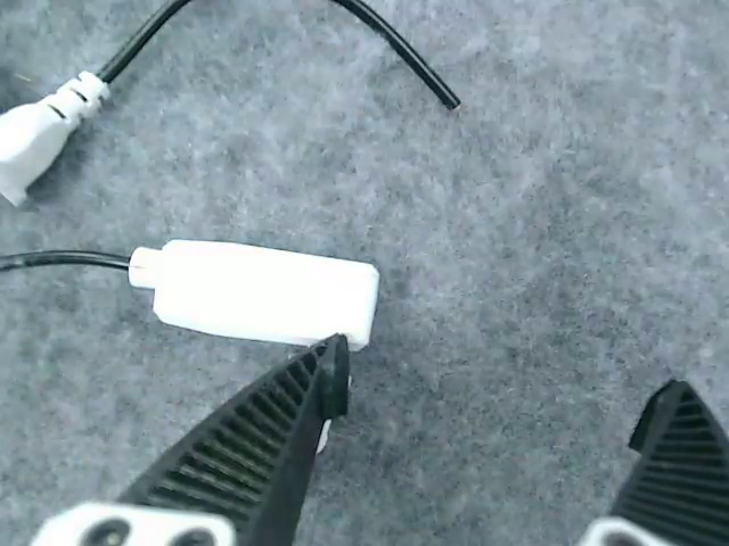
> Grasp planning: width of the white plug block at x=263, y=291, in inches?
0.9in
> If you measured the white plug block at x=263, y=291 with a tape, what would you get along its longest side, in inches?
2.5in
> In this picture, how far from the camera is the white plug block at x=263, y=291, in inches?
5.1in
